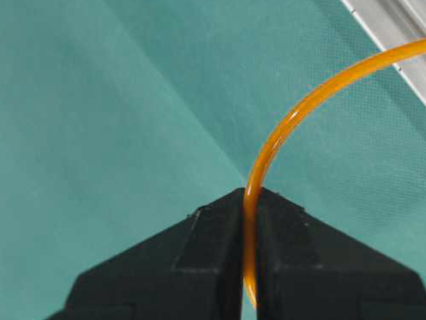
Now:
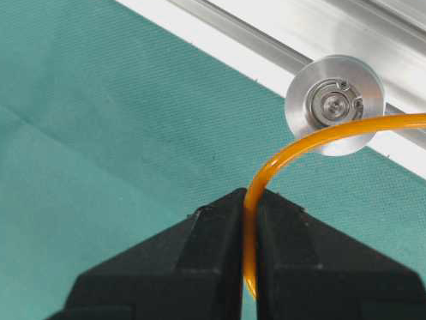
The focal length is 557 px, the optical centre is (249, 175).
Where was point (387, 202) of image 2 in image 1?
[319, 48]
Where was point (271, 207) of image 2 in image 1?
on the gripper
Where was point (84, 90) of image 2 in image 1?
out of view
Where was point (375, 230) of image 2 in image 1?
[297, 75]
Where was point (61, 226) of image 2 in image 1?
out of view
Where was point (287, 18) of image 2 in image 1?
out of view
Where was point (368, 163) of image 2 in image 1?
[314, 3]
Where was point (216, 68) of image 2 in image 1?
out of view
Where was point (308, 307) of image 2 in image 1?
on the gripper
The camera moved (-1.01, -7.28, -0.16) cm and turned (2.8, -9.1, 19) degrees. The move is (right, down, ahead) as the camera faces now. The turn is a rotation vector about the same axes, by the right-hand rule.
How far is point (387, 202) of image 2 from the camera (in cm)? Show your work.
Same point in image 1: (319, 48)
Lens distortion: small
Corrected for the turn = (319, 48) rotated by (-2.8, 9.1, -19) degrees = (366, 42)
Disparity in y = 42 - 202 = -160 px
Pixels from centre = 42 - 175 = -133 px
Depth = (focal length · move down - pixels from centre · move ahead) / disparity = (557 · (-7.28) - (-133) · (-0.16)) / (-160) = (-4054.96 - 21.28) / (-160) = -4076.24 / (-160) = 25.5 cm
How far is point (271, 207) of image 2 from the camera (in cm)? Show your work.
Same point in image 1: it moves with the camera, so can't triangulate
Estimated depth ≈ 12.6 cm
